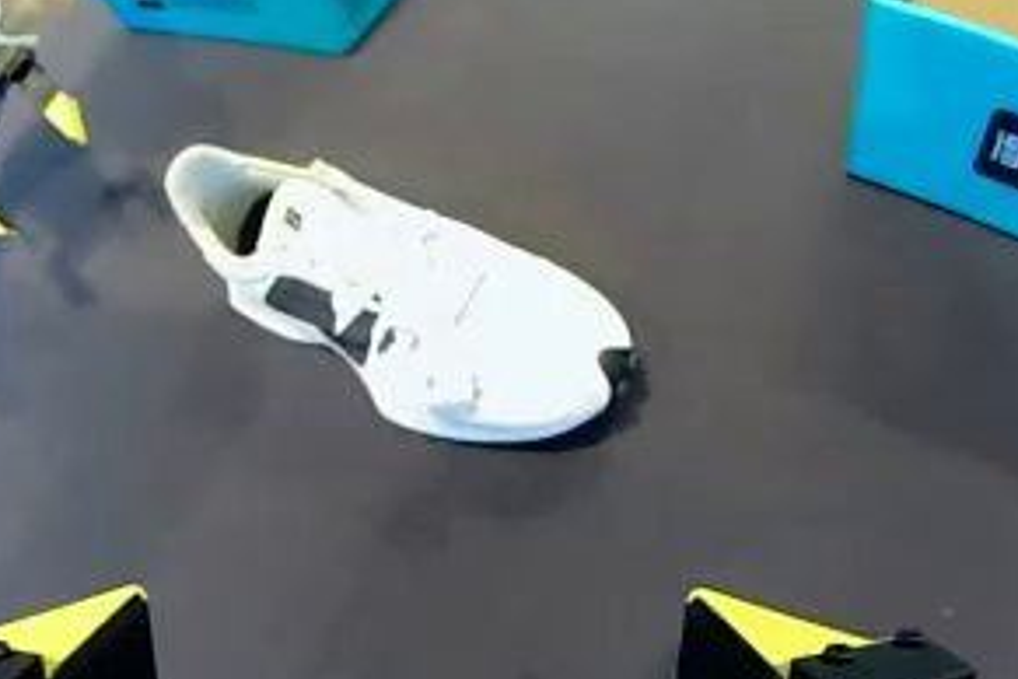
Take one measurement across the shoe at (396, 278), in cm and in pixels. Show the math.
Actual span ≈ 9.7 cm
Edge pixels: (356, 372), (426, 211)
Apparent span = √((426 − 356)² + (372 − 211)²) = 176 px
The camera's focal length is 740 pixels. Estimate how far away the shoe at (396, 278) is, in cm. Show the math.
Distance from the camera = focal length × actual span / apparent span = 740 × 9.7 / 176 = 40.8 cm
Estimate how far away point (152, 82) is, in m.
0.699
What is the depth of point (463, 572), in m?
0.379
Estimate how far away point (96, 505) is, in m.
0.487
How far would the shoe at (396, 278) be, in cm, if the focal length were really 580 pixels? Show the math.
Distance from the camera = focal length × actual span / apparent span = 580 × 9.7 / 176 = 32.0 cm
